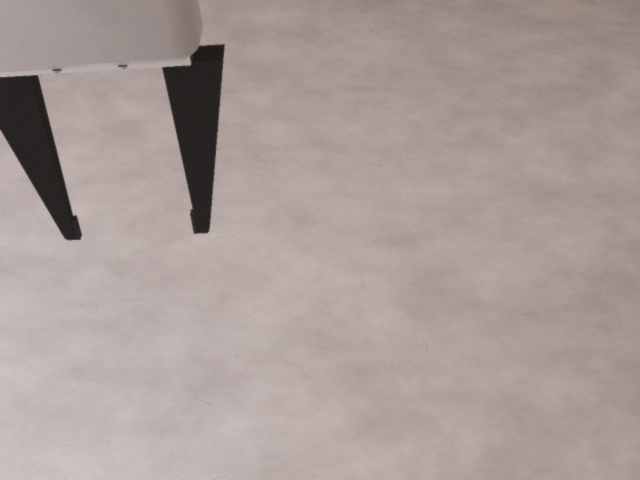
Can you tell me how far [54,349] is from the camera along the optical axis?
1088 mm

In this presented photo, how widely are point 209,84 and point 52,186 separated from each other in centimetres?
11.5

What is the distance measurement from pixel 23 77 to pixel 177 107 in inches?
3.16

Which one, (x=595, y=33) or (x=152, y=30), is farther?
(x=595, y=33)

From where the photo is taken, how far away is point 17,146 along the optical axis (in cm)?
79.4

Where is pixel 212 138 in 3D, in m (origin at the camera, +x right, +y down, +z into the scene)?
(-0.057, -0.054, 0.785)

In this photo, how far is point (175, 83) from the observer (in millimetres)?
761

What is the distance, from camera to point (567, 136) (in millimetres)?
1423

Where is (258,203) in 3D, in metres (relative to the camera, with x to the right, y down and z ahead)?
(-0.054, -0.032, 1.289)

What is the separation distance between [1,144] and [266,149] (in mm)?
246

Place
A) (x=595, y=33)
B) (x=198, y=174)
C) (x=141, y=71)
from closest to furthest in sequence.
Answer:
(x=198, y=174)
(x=141, y=71)
(x=595, y=33)

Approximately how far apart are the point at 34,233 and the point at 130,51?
52.7 centimetres

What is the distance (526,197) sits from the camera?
1.313 m

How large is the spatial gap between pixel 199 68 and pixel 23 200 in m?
0.565

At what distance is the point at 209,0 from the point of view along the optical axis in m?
1.706

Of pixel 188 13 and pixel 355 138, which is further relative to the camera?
pixel 355 138

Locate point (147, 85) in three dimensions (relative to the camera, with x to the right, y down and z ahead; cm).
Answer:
(-17.5, -15.6, 149.7)

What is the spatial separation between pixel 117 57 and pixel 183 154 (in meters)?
0.077

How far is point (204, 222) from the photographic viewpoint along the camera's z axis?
0.826m

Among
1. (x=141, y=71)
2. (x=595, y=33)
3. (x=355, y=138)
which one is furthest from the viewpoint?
(x=595, y=33)

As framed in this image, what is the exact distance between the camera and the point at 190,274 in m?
1.184

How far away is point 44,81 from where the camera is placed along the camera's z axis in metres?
1.498
